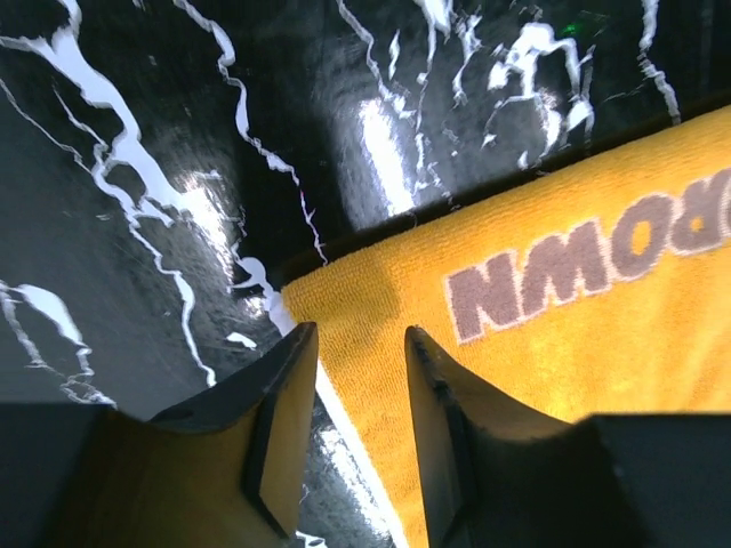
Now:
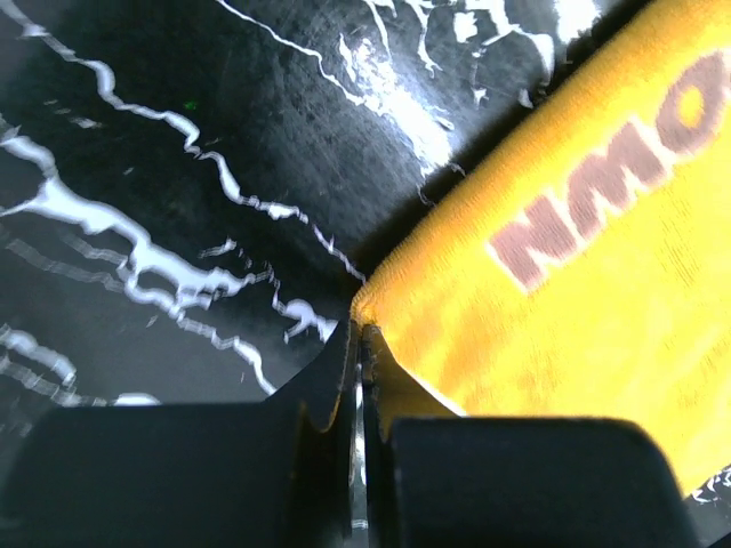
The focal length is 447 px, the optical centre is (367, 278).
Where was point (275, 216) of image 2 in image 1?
[272, 166]
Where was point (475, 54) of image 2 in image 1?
[498, 102]
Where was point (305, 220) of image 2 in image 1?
[296, 182]
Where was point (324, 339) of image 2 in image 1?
[265, 307]
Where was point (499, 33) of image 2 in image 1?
[523, 95]
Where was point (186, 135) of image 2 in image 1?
[222, 52]
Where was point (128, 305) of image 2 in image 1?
[87, 189]
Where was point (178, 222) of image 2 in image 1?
[176, 130]
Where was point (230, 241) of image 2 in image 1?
[217, 171]
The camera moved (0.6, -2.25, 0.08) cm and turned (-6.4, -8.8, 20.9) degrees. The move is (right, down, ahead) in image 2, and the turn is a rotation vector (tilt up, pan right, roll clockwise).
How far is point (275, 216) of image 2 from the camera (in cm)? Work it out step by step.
Match in image 1: (272, 166)
Lens distortion: small
Without the rotation = (272, 166) rotated by (6.4, 8.8, -20.9) degrees = (296, 146)
Shift in y = 146 - 216 = -70 px
Pixels from centre = 146 - 278 = -132 px
Depth = (focal length × move down - pixels from centre × move ahead) / shift = (447 × (-2.25) - (-132) × 0.08) / (-70) = (-1005.75 - (-10.56)) / (-70) = -995.19 / (-70) = 14.2 cm
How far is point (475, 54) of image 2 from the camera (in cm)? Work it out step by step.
Match in image 1: (498, 102)
Lens distortion: small
Without the rotation = (498, 102) rotated by (6.4, 8.8, -20.9) degrees = (494, -21)
Shift in y = -21 - 54 = -75 px
Pixels from centre = -21 - 278 = -299 px
Depth = (focal length × move down - pixels from centre × move ahead) / shift = (447 × (-2.25) - (-299) × 0.08) / (-75) = (-1005.75 - (-23.92)) / (-75) = -981.83 / (-75) = 13.1 cm
